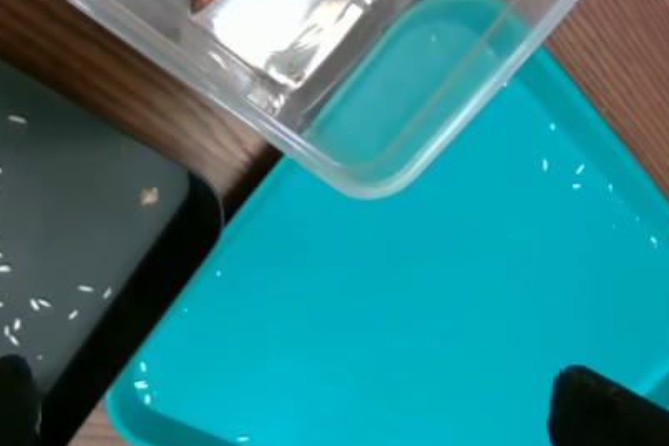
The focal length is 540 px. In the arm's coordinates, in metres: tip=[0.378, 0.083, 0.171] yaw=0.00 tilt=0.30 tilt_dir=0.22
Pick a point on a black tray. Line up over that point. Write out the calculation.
Black tray: pixel (82, 236)
Spot straight below the gripper: (184, 127)
Offset right in the picture ≈ -0.052 m
Offset up in the picture ≈ -0.049 m
Picture right, in the arm's axes = (cos(yaw), sin(yaw)) = (cos(0.00), sin(0.00)) = (1.000, 0.000)
Picture up, in the arm's axes = (-sin(yaw), cos(yaw)) = (0.000, 1.000)
Move = offset right × picture right + offset up × picture up = -0.052 × (1.000, 0.000) + (-0.049) × (0.000, 1.000) = (-0.052, -0.049) m
Goal = tip + move = (0.378, 0.083) + (-0.052, -0.049) = (0.326, 0.034) m
Length of the move = √((-0.052)² + (-0.049)²) = 0.071 m
Lined up already (within 0.02 m)? 0.071 ≥ 0.02, so no
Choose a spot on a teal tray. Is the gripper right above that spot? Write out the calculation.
Teal tray: pixel (372, 329)
Spot straight below the gripper: (184, 127)
Offset right in the picture ≈ 0.105 m
Offset up in the picture ≈ -0.134 m
Picture right, in the arm's axes = (cos(yaw), sin(yaw)) = (cos(0.00), sin(0.00)) = (1.000, 0.000)
Picture up, in the arm's axes = (-sin(yaw), cos(yaw)) = (0.000, 1.000)
Move = offset right × picture right + offset up × picture up = 0.105 × (1.000, 0.000) + (-0.134) × (0.000, 1.000) = (0.105, -0.134) m
Goal = tip + move = (0.378, 0.083) + (0.105, -0.134) = (0.483, -0.051) m
Length of the move = √(0.105² + (-0.134)²) = 0.170 m
Lined up (within 0.02 m)? 0.170 ≥ 0.02, so no
